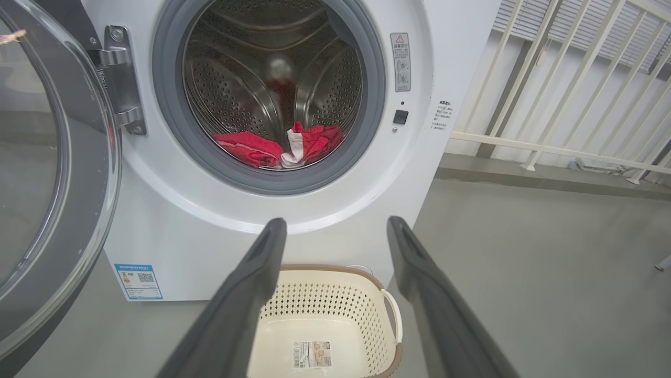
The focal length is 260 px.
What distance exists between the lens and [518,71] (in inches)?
53.85

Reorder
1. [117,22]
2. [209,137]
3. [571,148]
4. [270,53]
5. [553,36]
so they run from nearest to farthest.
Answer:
1. [117,22]
2. [209,137]
3. [270,53]
4. [553,36]
5. [571,148]

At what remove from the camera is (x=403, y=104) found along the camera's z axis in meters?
0.408

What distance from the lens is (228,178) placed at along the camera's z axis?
42.4 cm

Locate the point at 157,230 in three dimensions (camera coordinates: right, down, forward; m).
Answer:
(-0.308, 0.048, 0.433)

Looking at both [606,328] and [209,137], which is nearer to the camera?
[209,137]

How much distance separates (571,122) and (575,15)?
60.2 centimetres

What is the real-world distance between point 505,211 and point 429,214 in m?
0.443

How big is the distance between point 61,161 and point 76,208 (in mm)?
46

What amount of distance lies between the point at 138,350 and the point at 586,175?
97.53 inches

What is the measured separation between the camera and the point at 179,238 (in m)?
0.451

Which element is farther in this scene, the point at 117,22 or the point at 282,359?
the point at 282,359

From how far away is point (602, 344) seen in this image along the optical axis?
64.9 cm

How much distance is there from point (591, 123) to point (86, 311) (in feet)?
8.100

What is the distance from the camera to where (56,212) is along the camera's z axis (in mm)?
236

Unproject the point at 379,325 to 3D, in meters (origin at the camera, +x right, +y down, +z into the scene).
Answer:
(0.085, 0.244, 0.506)

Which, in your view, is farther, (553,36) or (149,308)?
(553,36)

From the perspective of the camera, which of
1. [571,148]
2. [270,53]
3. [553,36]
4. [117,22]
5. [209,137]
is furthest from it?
[571,148]

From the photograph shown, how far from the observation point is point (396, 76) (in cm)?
38.3

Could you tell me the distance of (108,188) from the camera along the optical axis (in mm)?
229

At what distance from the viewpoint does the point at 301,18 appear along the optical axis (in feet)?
1.919

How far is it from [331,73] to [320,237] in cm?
44.4

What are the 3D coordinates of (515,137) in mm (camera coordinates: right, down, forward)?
(1132, -412, 1585)
